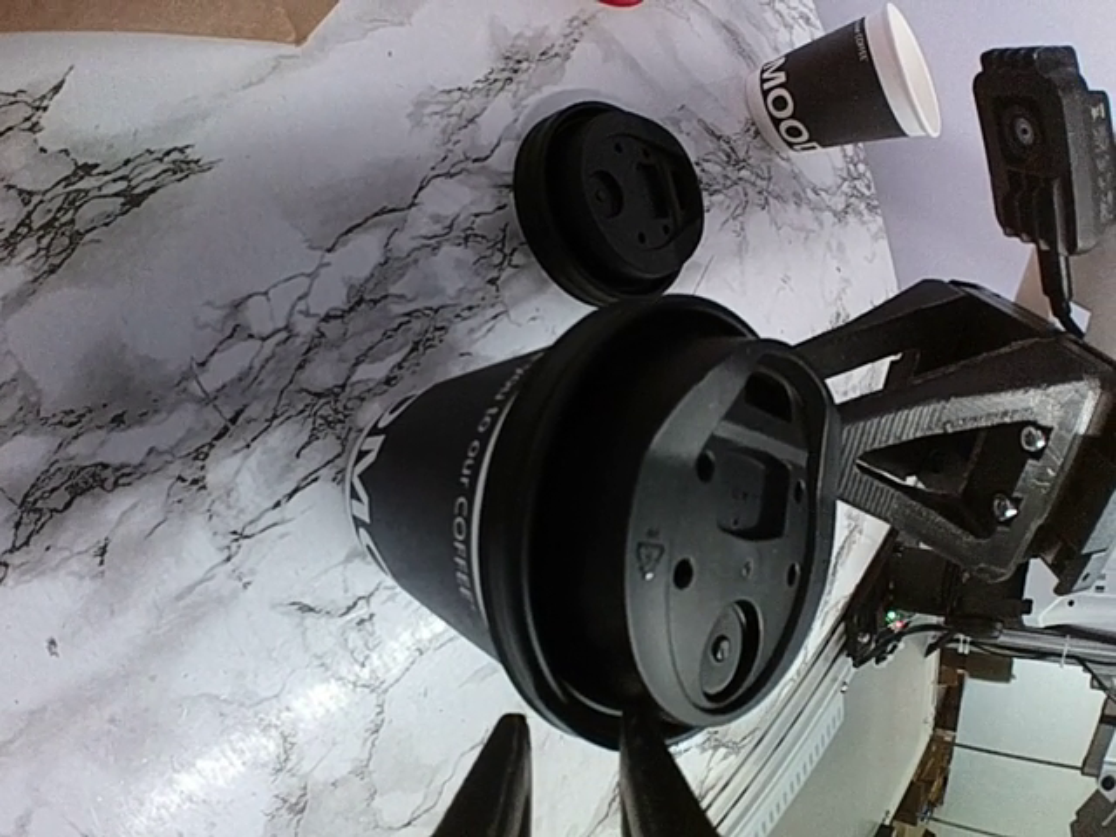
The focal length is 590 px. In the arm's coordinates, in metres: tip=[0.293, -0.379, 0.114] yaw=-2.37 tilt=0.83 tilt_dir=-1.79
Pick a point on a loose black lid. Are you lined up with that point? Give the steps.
Loose black lid: at (609, 199)
Where the gripper would land if lowered vertically: (348, 600)
Offset right in the picture ~ 0.097 m
Offset up in the picture ~ 0.140 m
Picture right, in the arm's axes = (cos(yaw), sin(yaw)) = (cos(-2.37), sin(-2.37)) = (-0.717, -0.697)
Picture up, in the arm's axes = (-sin(yaw), cos(yaw)) = (0.697, -0.717)
Move = offset right * picture right + offset up * picture up = 0.097 * (-0.717, -0.697) + 0.140 * (0.697, -0.717) = (0.028, -0.168) m
New position = tip + move = (0.293, -0.379) + (0.028, -0.168) = (0.321, -0.547) m
Distance to move = sqrt(0.028**2 + (-0.168)**2) = 0.170 m
Lined up (within 0.02 m)? 0.170 >= 0.02, so no
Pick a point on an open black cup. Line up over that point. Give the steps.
Open black cup: at (846, 79)
Where the gripper would land if lowered vertically: (348, 600)
Offset right in the picture ~ 0.245 m
Offset up in the picture ~ 0.249 m
Picture right, in the arm's axes = (cos(yaw), sin(yaw)) = (cos(-2.37), sin(-2.37)) = (-0.717, -0.697)
Picture up, in the arm's axes = (-sin(yaw), cos(yaw)) = (0.697, -0.717)
Move = offset right * picture right + offset up * picture up = 0.245 * (-0.717, -0.697) + 0.249 * (0.697, -0.717) = (-0.002, -0.349) m
New position = tip + move = (0.293, -0.379) + (-0.002, -0.349) = (0.291, -0.728) m
Distance to move = sqrt((-0.002)**2 + (-0.349)**2) = 0.349 m
Lined up before the move (within 0.02 m)? 0.349 >= 0.02, so no
